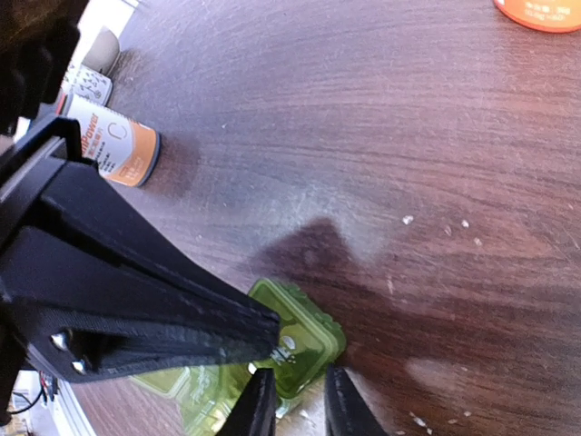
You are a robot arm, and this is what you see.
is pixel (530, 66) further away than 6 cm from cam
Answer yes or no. yes
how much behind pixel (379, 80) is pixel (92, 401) 10.3 cm
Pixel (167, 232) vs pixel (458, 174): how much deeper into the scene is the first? 9.6 cm
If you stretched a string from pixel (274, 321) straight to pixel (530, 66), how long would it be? 13.7 cm
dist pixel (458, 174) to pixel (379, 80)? 5.9 cm
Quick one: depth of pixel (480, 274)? 8.9 cm
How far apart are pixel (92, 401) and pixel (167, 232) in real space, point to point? 22.4 cm
